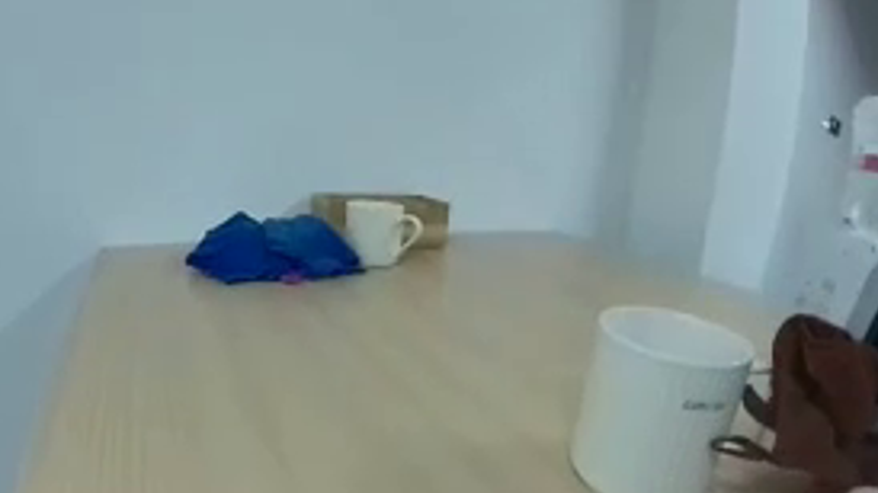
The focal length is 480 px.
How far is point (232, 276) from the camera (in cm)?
59.0
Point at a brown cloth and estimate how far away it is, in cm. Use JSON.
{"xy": [828, 385], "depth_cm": 21.6}
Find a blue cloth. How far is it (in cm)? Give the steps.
Location: (286, 248)
Edge pixels: (189, 251), (343, 242)
Apparent size = √((343 − 189)² + (251 − 242)²) = 154 px
Actual size ≈ 20.8 cm
Depth = focal length × actual size / apparent size = 480 × 20.8 / 154 = 64.8 cm
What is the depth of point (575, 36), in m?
1.064
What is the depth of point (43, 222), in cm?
66.0
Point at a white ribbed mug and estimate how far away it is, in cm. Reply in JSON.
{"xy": [664, 385], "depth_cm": 21.0}
